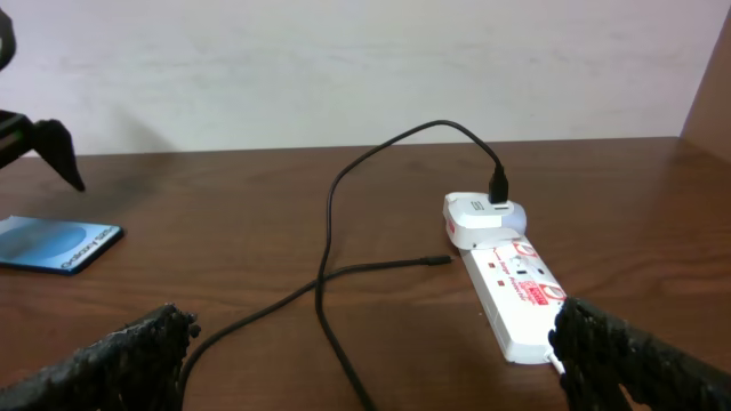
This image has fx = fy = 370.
The along-axis distance from the fingertips to the phone works out to 25.9 centimeters.
The left/right gap between the gripper fingers and the phone measures 33.4 centimeters to the left.
